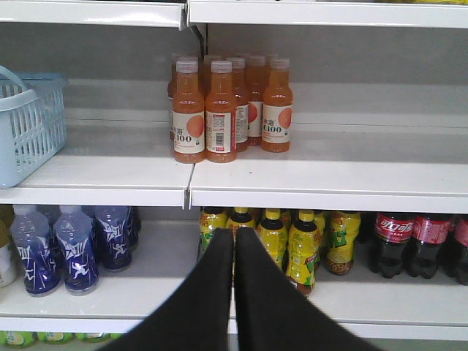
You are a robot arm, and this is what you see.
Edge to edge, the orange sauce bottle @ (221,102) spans 5.7 cm.
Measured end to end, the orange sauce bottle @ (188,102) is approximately 20.1 cm.
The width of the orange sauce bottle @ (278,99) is 5.7 cm.
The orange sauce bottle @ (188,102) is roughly 5.9 cm across.
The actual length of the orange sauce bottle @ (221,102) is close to 20.0 cm.
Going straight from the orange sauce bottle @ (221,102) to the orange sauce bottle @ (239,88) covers 6.3 cm.
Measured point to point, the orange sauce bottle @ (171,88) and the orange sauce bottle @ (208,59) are 11.9 cm apart.
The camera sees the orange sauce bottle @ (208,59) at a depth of 72.9 cm.
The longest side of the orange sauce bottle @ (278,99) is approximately 19.7 cm.
